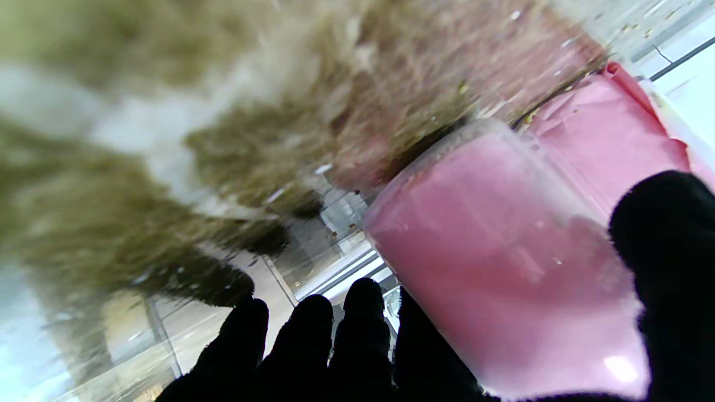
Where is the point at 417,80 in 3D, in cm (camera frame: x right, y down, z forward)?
(1.1, -2.2, 6.0)

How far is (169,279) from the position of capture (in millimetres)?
73

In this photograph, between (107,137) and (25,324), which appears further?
(25,324)

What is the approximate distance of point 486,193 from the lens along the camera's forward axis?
8.3 cm

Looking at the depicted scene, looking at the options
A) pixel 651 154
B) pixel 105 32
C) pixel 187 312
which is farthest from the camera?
pixel 651 154

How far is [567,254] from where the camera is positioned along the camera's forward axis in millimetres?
82

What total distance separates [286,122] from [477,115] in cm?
8.2

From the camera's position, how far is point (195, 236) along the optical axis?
2.41 inches

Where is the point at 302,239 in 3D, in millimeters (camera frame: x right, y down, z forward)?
(-19, 13, 115)

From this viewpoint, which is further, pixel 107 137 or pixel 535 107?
pixel 535 107

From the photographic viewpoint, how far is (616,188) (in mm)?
161

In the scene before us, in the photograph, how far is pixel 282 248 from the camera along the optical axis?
10.9 centimetres

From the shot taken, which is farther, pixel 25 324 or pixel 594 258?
pixel 594 258

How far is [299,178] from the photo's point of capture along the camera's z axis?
6.6 cm

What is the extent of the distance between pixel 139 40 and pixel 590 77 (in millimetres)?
207

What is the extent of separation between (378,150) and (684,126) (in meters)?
0.176

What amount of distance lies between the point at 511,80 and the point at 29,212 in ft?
0.350

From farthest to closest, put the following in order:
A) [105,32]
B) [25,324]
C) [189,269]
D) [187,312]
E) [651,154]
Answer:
[651,154], [187,312], [189,269], [25,324], [105,32]

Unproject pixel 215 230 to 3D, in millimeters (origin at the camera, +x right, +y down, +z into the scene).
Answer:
(-27, 6, 65)

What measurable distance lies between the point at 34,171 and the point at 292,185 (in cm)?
4.1

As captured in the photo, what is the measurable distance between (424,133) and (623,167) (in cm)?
13.3

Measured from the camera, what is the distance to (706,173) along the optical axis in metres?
0.148

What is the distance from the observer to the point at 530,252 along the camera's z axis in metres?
0.083
